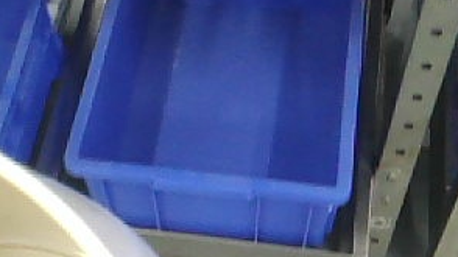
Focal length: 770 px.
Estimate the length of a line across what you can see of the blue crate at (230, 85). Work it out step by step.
Real span ≈ 35.7 cm
Opposite edges: (88, 71), (357, 99)
Span in the image = √((357 - 88)² + (99 - 71)²) = 270 px
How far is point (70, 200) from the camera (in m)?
0.113
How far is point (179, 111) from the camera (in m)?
1.217
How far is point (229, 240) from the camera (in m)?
1.013
